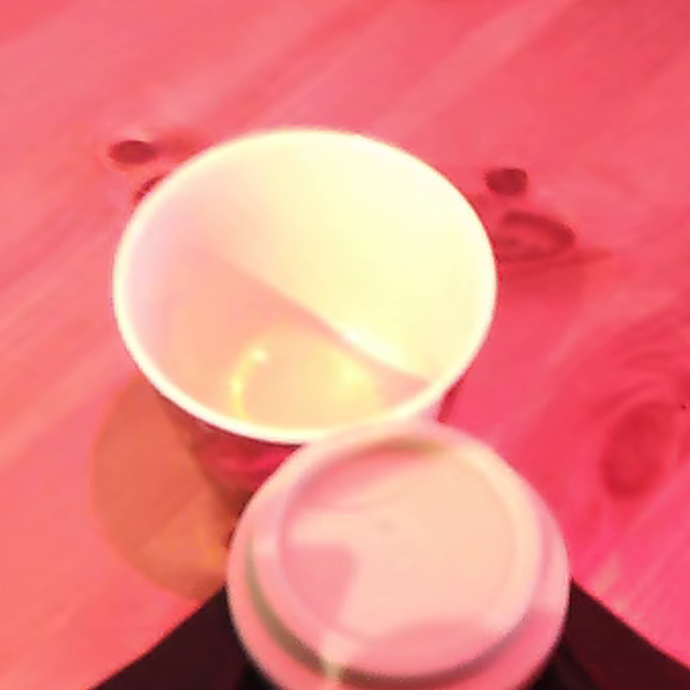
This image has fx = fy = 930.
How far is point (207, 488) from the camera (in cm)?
25.6
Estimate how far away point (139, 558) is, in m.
0.246
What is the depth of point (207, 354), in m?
0.253
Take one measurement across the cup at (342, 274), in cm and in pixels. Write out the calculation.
Real size: about 8.1 cm
Edge pixels: (135, 362), (477, 217)
Size in pixels = sqrt((477 - 135)^2 + (362 - 217)^2) = 371 px
